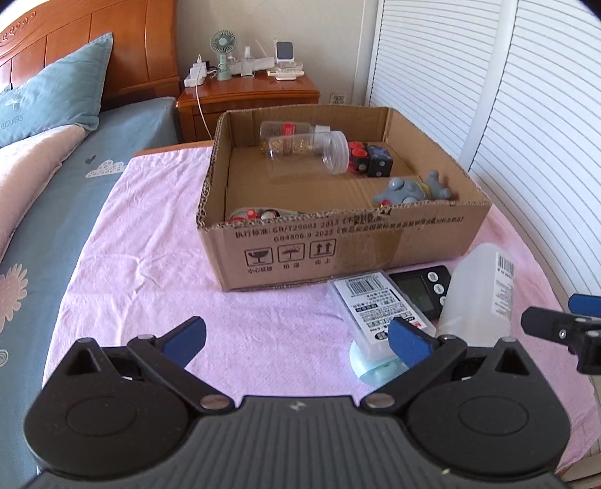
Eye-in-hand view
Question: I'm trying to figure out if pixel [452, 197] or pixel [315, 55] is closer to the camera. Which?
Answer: Pixel [452, 197].

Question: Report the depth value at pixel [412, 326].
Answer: ~0.116 m.

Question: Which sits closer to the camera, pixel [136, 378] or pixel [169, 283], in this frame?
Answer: Pixel [136, 378].

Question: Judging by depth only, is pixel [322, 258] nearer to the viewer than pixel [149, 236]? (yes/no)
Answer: Yes.

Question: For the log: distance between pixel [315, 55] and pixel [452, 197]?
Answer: ~1.129 m.

